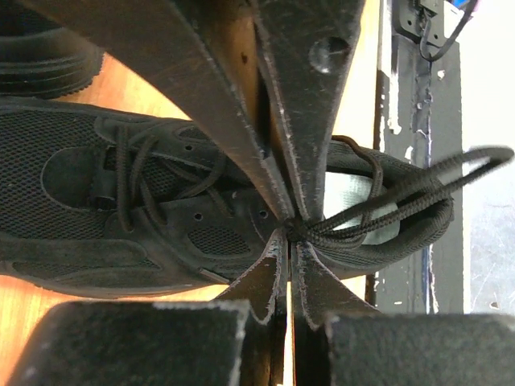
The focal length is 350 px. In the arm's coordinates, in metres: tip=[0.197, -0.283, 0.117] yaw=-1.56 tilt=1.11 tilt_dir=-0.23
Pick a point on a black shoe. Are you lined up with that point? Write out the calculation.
Black shoe: at (15, 55)
Spot straight below the gripper: (221, 242)
Error right in the picture ≈ -0.115 m
Error up in the picture ≈ 0.080 m
Picture right, in the arm's axes = (cos(yaw), sin(yaw)) = (cos(-1.56), sin(-1.56)) = (0.011, -1.000)
Picture up, in the arm's axes = (-sin(yaw), cos(yaw)) = (1.000, 0.011)
Move = error right × picture right + error up × picture up = -0.115 × (0.011, -1.000) + 0.080 × (1.000, 0.011) = (0.079, 0.116) m
Target = tip + move = (0.197, -0.283) + (0.079, 0.116) = (0.276, -0.167) m
Length of the move = √(0.079² + 0.116²) = 0.140 m
Lined up (within 0.02 m)? 0.140 ≥ 0.02, so no
